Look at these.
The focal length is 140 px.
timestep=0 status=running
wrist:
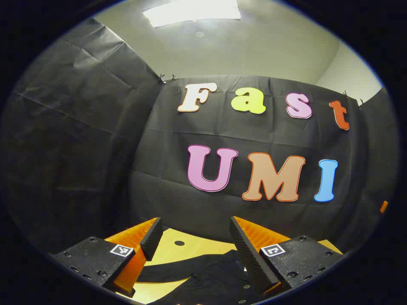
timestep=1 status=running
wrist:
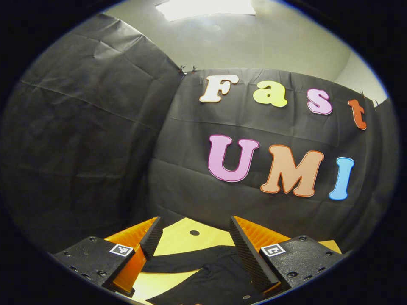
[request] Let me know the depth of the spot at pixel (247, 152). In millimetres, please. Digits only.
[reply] 777
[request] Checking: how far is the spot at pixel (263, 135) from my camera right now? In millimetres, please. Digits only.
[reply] 757
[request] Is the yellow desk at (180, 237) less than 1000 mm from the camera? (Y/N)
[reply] Y
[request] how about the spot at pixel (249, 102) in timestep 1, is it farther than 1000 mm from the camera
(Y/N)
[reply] N
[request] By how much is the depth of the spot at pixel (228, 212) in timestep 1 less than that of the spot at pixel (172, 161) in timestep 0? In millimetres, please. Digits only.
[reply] 148
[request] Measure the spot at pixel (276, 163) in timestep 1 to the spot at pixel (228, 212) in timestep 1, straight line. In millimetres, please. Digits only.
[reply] 439
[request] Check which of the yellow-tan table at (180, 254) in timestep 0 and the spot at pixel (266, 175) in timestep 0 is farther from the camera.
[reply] spot at pixel (266, 175) in timestep 0
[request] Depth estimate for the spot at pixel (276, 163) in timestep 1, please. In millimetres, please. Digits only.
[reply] 687
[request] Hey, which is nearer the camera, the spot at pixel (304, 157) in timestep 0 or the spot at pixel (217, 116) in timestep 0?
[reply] spot at pixel (304, 157) in timestep 0
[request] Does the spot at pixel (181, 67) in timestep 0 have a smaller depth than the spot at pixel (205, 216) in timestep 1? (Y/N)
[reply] N
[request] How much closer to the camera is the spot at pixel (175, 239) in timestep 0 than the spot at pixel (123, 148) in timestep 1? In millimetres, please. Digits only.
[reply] 118
